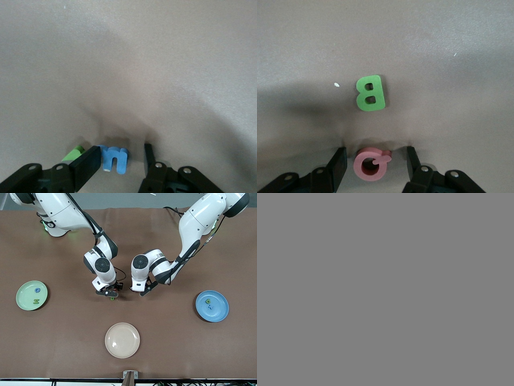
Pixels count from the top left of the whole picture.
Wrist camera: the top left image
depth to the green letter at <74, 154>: 14.2 cm
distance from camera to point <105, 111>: 14.9 cm
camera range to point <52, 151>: 15.9 cm
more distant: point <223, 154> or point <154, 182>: Point <223, 154>
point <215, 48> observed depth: 13.5 cm
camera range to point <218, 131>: 14.7 cm
